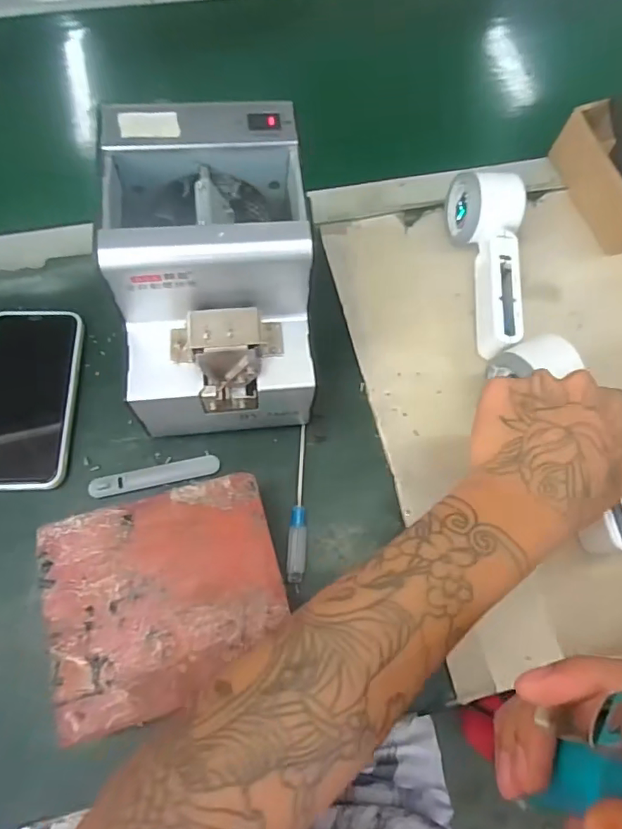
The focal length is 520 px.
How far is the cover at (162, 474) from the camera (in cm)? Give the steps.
Endpoints: (88, 490), (220, 462)
True size ≈ 10.0 cm
Apparent size = √((220 - 88)² + (490 - 462)²) = 135 px
Depth = focal length × true size / apparent size = 520 × 10.0 / 135 = 38.5 cm
